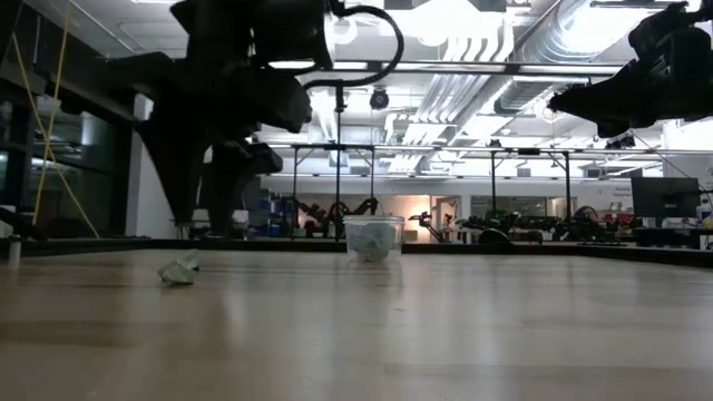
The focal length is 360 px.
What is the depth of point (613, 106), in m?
0.383
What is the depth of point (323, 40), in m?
0.319
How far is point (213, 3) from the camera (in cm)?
32.2
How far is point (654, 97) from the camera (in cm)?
36.0
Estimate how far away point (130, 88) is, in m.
0.232
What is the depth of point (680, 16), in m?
0.349
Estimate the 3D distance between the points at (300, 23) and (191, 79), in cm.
11.5
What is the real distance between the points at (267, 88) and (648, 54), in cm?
40.9
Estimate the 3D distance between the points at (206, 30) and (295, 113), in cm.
10.7
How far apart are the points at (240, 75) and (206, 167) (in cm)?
10.0
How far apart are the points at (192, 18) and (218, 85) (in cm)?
8.3
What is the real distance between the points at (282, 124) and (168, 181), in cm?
10.5
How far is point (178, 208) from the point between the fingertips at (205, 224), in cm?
3.1
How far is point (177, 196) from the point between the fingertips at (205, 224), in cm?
3.6
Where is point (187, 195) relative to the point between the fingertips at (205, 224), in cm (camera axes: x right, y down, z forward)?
-0.2, -2.3, -2.8
